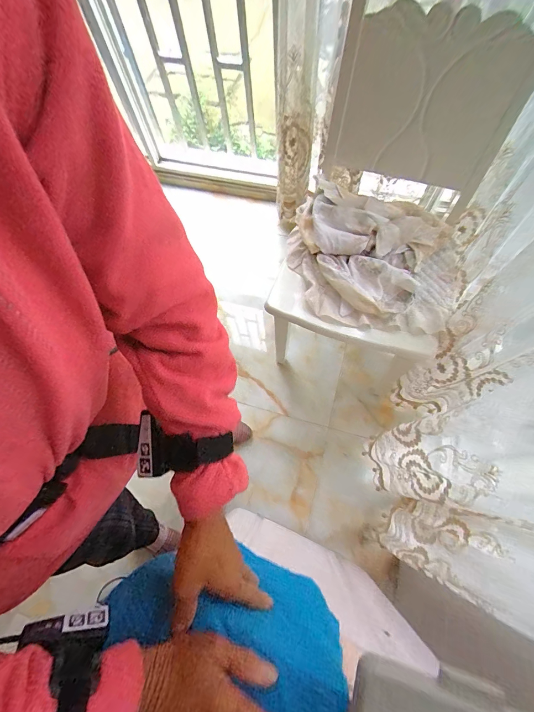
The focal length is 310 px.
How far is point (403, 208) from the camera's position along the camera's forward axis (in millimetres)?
795

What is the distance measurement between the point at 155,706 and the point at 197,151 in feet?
6.757

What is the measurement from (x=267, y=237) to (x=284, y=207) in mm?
187

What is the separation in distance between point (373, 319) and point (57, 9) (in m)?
0.728

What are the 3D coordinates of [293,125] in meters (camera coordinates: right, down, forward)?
(0.089, -0.763, 1.028)

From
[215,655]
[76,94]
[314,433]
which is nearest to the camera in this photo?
[76,94]

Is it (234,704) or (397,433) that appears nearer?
(234,704)

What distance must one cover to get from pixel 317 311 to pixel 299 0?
0.698 m

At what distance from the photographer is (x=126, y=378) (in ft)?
1.198

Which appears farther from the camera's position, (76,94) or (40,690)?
(40,690)

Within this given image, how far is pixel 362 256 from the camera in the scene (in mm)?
778

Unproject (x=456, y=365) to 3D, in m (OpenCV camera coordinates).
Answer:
(0.442, 0.021, 0.723)

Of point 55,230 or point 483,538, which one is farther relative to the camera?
point 483,538

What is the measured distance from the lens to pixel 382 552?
941 millimetres

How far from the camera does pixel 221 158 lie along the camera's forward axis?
5.420ft

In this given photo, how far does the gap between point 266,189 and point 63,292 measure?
1419 millimetres

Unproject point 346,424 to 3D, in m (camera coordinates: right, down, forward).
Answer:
(0.285, 0.247, 1.116)

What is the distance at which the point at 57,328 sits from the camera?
0.176 meters

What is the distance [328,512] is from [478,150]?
1.089 metres

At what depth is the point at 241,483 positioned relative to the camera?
1.011 ft

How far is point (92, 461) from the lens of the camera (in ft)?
0.981

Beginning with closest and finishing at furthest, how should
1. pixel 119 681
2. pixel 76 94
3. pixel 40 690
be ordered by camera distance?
1. pixel 76 94
2. pixel 40 690
3. pixel 119 681

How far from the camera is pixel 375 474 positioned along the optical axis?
0.982 metres
